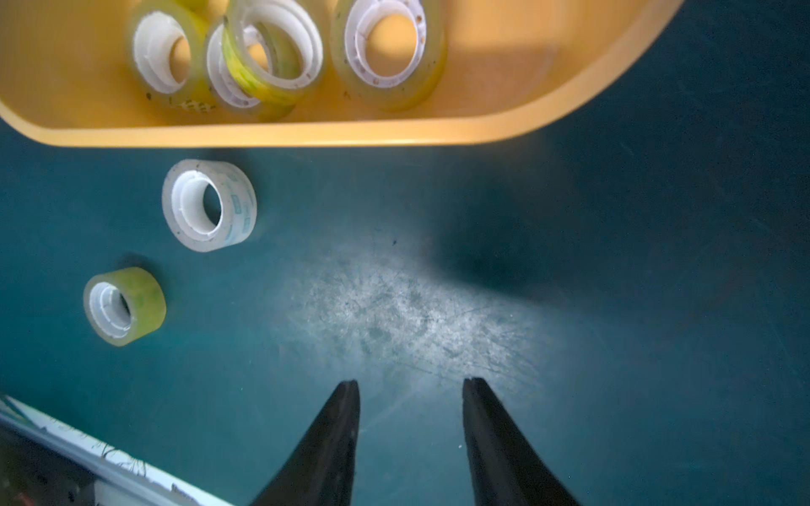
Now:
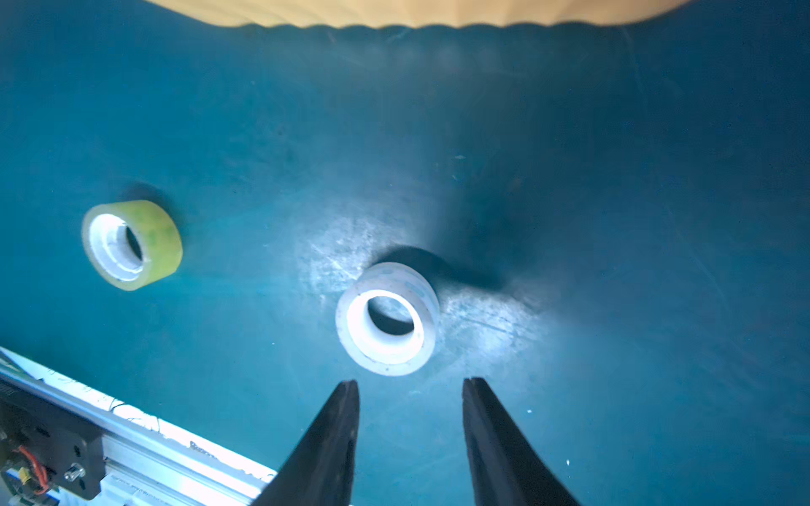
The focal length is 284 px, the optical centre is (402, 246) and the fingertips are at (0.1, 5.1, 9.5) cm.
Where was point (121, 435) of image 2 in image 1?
[111, 480]
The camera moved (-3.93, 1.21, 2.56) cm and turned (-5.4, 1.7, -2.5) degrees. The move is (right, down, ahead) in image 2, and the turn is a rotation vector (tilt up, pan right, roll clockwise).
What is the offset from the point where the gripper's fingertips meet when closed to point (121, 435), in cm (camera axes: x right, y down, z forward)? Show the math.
In image 1: (111, 480)
Lens distortion: small
Corrected for the turn = (111, 480) rotated by (5.4, -1.7, 2.5) degrees = (105, 432)
Disparity in x = 105 - 121 = -16 px
Pixels from centre = 105 - 402 = -297 px
Depth = (focal length × move right - pixels from centre × move ahead) / disparity = (284 × (-3.93) - (-297) × 2.56) / (-16) = (-1116.12 - (-760.32)) / (-16) = -355.8 / (-16) = 22.2 cm
Right of the camera ≈ -22.1 cm
Down from the camera ≈ 13.9 cm
From the fingertips = (right, down, depth) - fingertips = (-22.1, 13.9, 22.2) - (0.1, 5.1, 9.5) = (-22.2, 8.8, 12.7) cm
Between the fingers? no
